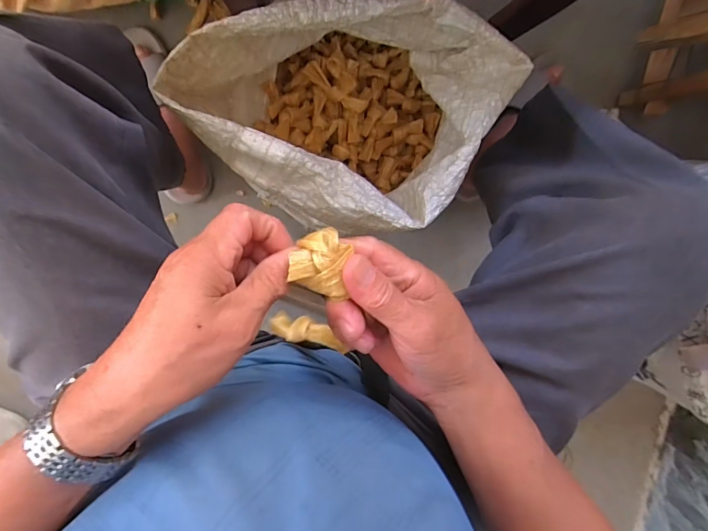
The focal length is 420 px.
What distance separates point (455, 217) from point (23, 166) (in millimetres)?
657

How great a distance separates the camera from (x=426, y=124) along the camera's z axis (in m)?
0.642

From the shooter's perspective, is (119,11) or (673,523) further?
(673,523)

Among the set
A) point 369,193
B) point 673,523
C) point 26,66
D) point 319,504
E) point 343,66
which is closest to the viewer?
point 319,504

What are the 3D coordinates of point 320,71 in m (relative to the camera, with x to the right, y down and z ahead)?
(-0.048, -0.264, 0.568)

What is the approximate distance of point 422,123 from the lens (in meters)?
0.640

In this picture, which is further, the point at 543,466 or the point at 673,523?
the point at 673,523

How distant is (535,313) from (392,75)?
447mm

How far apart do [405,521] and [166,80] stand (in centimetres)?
44.1

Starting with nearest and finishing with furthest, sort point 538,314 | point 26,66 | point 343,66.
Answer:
point 26,66 < point 538,314 < point 343,66

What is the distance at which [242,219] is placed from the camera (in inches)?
9.34

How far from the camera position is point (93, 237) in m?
0.301

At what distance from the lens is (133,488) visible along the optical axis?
227mm

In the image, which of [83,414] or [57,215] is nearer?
[83,414]

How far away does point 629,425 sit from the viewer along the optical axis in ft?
3.137

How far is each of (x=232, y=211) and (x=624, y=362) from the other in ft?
1.036

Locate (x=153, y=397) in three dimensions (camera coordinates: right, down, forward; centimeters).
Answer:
(-10.2, 6.7, 20.6)

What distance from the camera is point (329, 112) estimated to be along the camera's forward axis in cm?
61.0

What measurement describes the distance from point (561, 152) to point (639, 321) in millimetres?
267

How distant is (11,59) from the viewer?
0.256 metres

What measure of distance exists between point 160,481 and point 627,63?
0.908m

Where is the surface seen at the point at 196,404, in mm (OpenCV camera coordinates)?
(-108, 95, 279)

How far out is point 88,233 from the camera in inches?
11.74
